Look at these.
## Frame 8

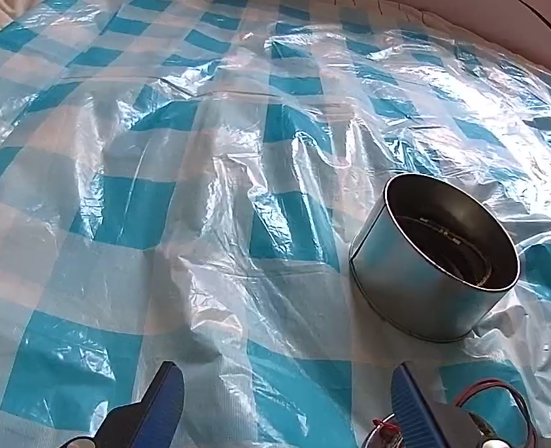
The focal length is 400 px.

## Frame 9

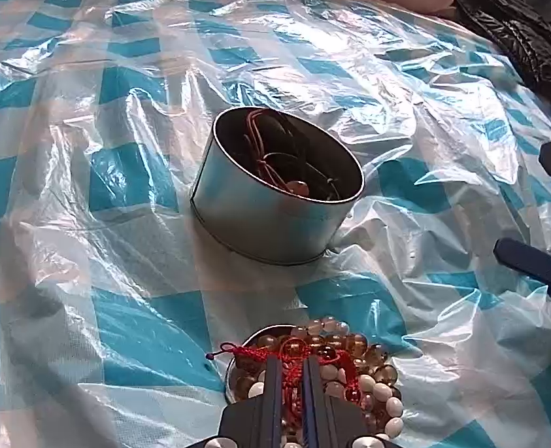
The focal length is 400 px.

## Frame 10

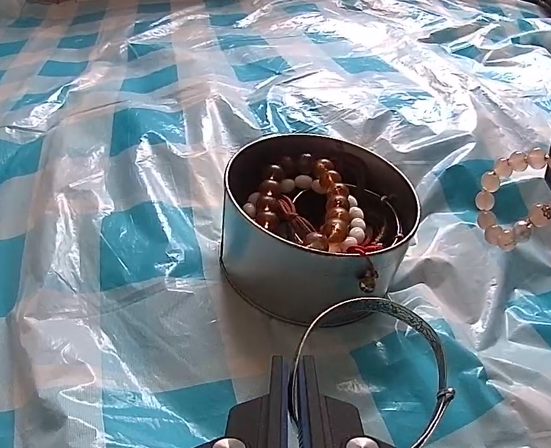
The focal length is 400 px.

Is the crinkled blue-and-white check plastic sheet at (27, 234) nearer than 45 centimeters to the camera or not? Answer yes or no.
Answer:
yes
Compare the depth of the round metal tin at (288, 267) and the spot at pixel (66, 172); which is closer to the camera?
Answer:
the round metal tin at (288, 267)
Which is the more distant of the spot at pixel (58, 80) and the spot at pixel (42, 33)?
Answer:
the spot at pixel (42, 33)
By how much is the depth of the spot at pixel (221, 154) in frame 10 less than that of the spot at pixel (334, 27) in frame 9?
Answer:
33.6 centimeters
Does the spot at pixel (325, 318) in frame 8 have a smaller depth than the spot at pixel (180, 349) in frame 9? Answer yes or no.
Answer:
no
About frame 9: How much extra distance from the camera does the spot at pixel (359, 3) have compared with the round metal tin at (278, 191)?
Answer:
56.4 centimeters
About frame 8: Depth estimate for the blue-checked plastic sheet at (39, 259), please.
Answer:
18.7 centimeters
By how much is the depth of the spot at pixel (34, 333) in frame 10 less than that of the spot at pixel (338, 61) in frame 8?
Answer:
36.0 centimeters
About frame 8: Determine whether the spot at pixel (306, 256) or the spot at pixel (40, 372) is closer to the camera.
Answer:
the spot at pixel (40, 372)
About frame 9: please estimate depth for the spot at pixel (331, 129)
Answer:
35.4 centimeters
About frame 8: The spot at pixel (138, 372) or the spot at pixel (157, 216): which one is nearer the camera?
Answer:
the spot at pixel (138, 372)
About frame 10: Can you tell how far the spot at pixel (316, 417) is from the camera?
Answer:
8.7 centimeters
